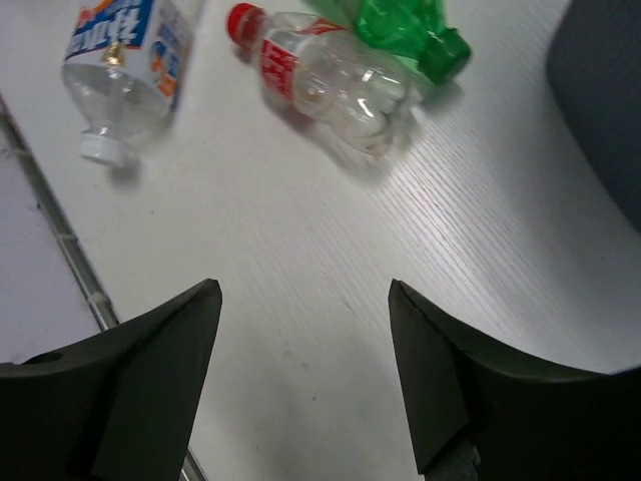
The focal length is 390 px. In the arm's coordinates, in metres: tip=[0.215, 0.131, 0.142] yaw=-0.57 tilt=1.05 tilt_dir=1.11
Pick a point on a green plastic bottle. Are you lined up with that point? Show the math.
Green plastic bottle: pixel (408, 29)
Spot straight below the gripper: (344, 298)
Gap right in the picture ≈ 0.047 m
Gap up in the picture ≈ 0.166 m
Picture right, in the arm's axes = (cos(yaw), sin(yaw)) = (cos(-0.57), sin(-0.57)) = (0.842, -0.540)
Picture up, in the arm's axes = (-sin(yaw), cos(yaw)) = (0.540, 0.842)
Move = gap right × picture right + gap up × picture up = 0.047 × (0.842, -0.540) + 0.166 × (0.540, 0.842) = (0.129, 0.114) m
Target = tip + move = (0.215, 0.131) + (0.129, 0.114) = (0.344, 0.245) m
Distance to move = √(0.129² + 0.114²) = 0.172 m
Lined up (within 0.02 m)? 0.172 ≥ 0.02, so no
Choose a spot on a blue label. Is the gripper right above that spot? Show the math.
Blue label: pixel (116, 20)
Spot straight below the gripper: (344, 298)
Gap right in the picture ≈ -0.147 m
Gap up in the picture ≈ 0.184 m
Picture right, in the arm's axes = (cos(yaw), sin(yaw)) = (cos(-0.57), sin(-0.57)) = (0.842, -0.540)
Picture up, in the arm's axes = (-sin(yaw), cos(yaw)) = (0.540, 0.842)
Move = gap right × picture right + gap up × picture up = -0.147 × (0.842, -0.540) + 0.184 × (0.540, 0.842) = (-0.024, 0.234) m
Target = tip + move = (0.215, 0.131) + (-0.024, 0.234) = (0.191, 0.365) m
Distance to move = √((-0.024)² + 0.234²) = 0.235 m
Lined up (within 0.02 m)? 0.235 ≥ 0.02, so no
